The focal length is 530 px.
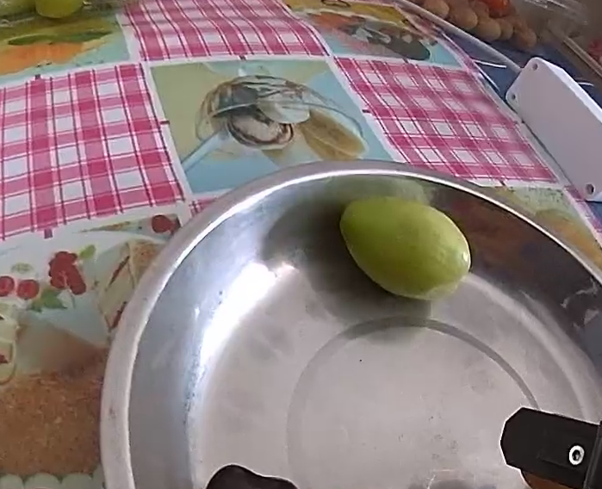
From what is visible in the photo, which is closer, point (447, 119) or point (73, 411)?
point (73, 411)

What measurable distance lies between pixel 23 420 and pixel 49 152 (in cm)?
13.5

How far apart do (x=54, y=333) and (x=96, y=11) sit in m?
0.268

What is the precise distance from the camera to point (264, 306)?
0.652 feet

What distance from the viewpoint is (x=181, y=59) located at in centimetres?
30.5

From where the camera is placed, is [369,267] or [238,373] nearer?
[238,373]

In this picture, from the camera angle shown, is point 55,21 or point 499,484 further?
point 55,21

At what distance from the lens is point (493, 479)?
17.6cm

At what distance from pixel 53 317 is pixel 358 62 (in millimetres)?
261

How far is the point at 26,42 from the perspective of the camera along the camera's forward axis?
0.981 feet

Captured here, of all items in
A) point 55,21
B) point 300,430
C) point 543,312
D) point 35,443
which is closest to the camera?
point 35,443

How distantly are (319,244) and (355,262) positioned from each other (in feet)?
0.059

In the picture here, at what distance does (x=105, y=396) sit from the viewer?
0.433ft

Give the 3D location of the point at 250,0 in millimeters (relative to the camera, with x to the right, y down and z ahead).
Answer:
(-41, -203, 398)

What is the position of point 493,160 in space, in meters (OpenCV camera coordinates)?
(0.118, -0.058, 0.318)

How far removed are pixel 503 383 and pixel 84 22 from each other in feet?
1.115

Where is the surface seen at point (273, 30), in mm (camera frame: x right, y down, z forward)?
(-20, -153, 351)

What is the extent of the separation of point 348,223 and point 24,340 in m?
0.130

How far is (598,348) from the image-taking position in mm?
216

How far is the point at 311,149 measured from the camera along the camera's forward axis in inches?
10.82

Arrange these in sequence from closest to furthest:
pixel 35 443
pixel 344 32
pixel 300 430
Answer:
pixel 35 443 < pixel 300 430 < pixel 344 32

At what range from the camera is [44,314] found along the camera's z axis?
17.9cm

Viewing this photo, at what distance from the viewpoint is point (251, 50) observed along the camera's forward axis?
32.7cm
